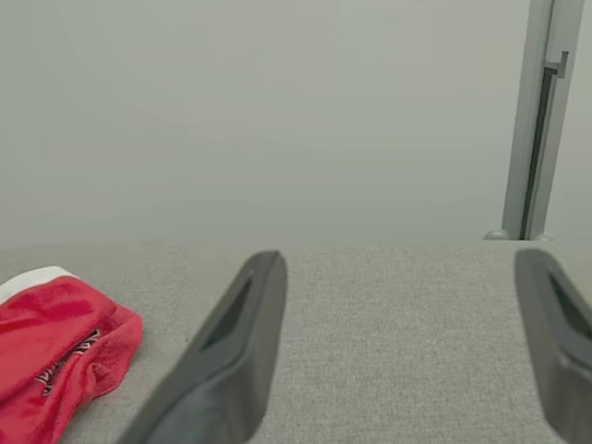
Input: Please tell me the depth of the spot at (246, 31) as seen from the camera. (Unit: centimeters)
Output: 75.3 centimeters
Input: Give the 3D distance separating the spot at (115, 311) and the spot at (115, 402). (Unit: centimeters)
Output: 6.8 centimeters
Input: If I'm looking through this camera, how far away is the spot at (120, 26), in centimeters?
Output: 77.1 centimeters
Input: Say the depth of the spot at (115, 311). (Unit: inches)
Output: 14.7 inches
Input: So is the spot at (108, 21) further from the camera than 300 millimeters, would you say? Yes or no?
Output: Yes
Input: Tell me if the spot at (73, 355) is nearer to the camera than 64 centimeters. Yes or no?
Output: Yes
